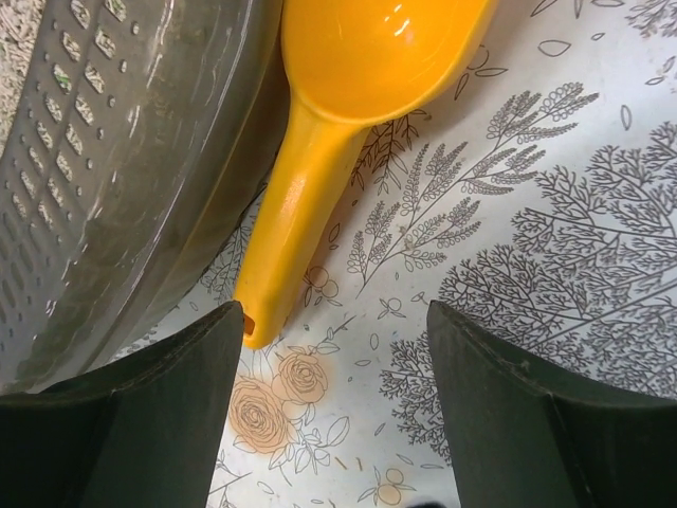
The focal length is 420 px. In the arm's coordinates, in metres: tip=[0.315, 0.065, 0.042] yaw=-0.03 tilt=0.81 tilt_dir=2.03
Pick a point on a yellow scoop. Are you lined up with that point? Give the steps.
Yellow scoop: at (365, 60)
Spot straight below the gripper: (370, 291)
Gap right in the image ≈ 0.018 m
Gap up in the image ≈ 0.079 m
Image right, in the arm's axes = (cos(yaw), sin(yaw)) = (cos(-0.03), sin(-0.03)) = (1.000, -0.030)
Image up, in the arm's axes = (-sin(yaw), cos(yaw)) = (0.030, 1.000)
Move = gap right × image right + gap up × image up = 0.018 × (1.000, -0.030) + 0.079 × (0.030, 1.000) = (0.020, 0.078) m
New position = tip + move = (0.315, 0.065) + (0.020, 0.078) = (0.335, 0.143) m
Length of the move = √(0.020² + 0.078²) = 0.081 m
Lined up (within 0.02 m)? 0.081 ≥ 0.02, so no
